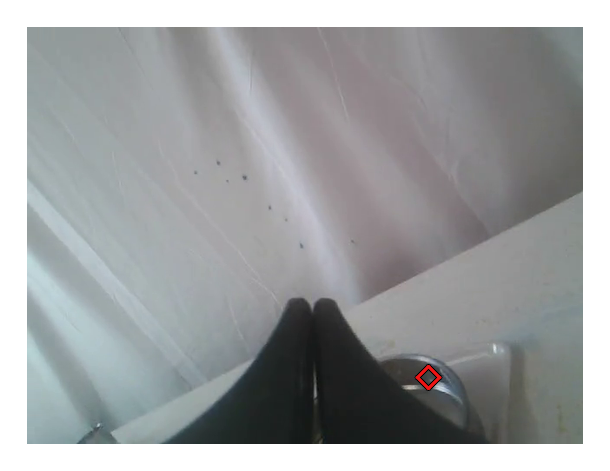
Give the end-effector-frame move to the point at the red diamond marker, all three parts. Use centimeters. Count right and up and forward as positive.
+12.9, -23.3, +25.3
